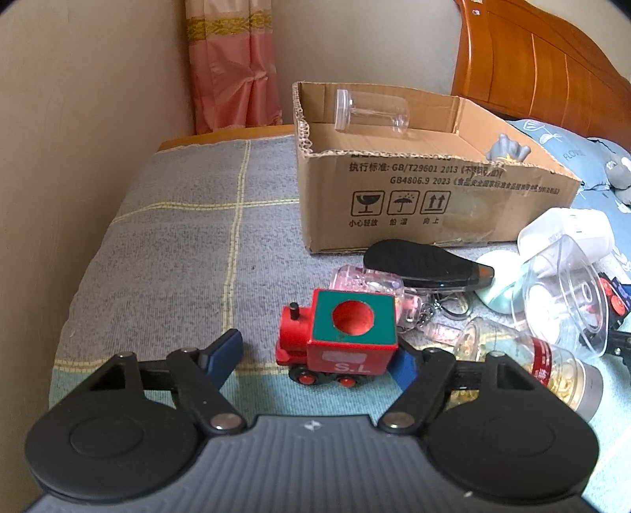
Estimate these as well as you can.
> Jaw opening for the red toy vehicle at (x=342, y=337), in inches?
1.9 inches
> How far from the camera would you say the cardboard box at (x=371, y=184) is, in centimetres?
16.5 centimetres
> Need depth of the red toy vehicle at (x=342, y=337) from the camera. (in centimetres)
10.8 centimetres
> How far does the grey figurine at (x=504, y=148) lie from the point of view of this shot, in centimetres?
20.9 centimetres
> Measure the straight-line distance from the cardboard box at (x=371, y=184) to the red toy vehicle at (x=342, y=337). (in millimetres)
96 millimetres
